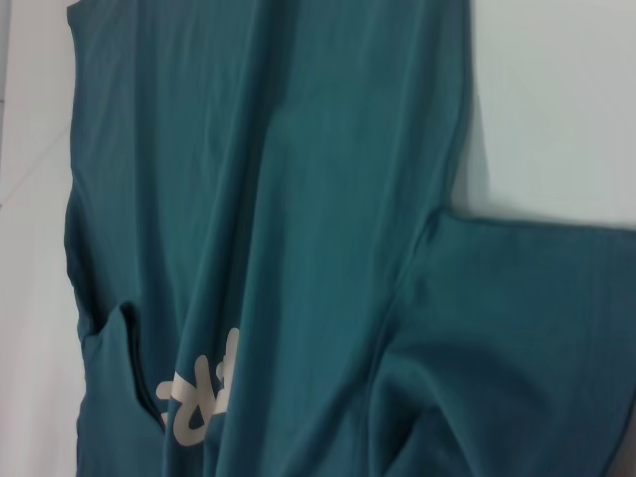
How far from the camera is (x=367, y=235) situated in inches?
11.01

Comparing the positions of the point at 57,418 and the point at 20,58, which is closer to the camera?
the point at 57,418

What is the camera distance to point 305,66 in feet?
1.103

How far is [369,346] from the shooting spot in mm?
264

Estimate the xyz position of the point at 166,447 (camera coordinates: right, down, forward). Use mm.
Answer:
(-86, 119, 348)

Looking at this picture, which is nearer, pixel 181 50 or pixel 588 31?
pixel 588 31

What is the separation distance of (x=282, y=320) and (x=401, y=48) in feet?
0.483

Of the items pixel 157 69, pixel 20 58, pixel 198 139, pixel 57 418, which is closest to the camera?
pixel 198 139

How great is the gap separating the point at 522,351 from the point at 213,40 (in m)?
0.327

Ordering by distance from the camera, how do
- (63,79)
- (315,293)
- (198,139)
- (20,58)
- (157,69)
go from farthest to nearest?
(20,58), (63,79), (157,69), (198,139), (315,293)

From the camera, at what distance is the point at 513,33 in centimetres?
24.0

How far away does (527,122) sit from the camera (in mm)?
229

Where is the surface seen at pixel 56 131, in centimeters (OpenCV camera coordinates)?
(-30.9, -12.7, 72.7)

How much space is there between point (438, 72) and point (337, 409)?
0.156 meters

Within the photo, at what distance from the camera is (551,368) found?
20.3 centimetres

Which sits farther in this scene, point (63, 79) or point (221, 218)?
point (63, 79)

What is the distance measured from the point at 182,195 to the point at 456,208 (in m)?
0.251

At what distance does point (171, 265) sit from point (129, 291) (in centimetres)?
6.8

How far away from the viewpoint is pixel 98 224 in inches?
22.09

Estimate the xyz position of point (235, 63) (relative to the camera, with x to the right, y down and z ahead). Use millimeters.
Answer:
(-55, -117, 410)

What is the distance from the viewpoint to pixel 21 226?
79.5 centimetres

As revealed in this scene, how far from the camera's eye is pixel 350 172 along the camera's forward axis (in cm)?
29.7

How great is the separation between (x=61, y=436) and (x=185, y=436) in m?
0.287
